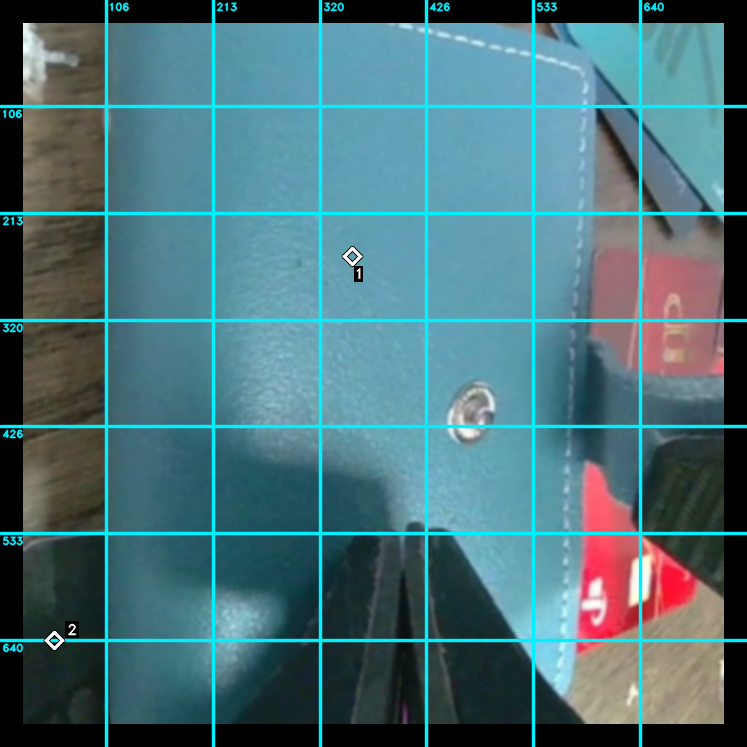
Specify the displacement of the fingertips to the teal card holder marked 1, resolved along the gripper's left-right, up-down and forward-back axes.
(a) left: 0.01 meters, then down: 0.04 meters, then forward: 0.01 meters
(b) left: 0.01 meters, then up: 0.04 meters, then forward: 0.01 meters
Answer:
b
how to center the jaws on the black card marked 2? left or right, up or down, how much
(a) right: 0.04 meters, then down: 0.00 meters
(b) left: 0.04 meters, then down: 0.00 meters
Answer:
b
